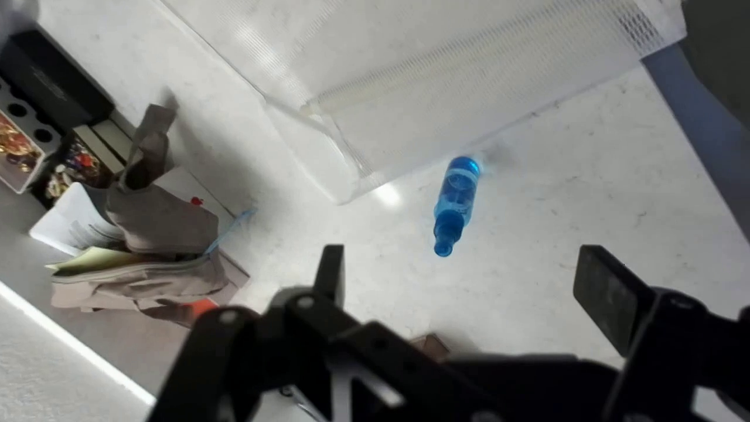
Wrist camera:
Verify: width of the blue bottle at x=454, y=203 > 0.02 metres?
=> Yes
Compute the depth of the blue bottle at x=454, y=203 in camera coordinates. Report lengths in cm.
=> 35.2 centimetres
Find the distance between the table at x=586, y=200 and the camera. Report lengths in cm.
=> 40.5 centimetres
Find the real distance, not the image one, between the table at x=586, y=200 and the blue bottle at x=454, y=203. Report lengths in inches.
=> 5.7 inches
